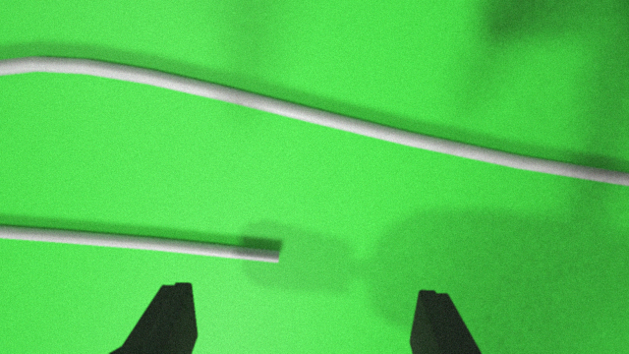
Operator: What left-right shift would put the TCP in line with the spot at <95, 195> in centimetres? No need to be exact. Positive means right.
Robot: -9
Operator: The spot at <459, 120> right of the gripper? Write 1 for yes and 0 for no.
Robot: 1
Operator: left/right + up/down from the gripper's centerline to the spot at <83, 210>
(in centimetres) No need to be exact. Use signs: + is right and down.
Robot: (-10, -1)
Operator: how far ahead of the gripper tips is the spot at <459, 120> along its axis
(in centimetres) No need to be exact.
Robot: 5
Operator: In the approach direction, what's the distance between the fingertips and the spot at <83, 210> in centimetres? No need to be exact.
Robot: 5
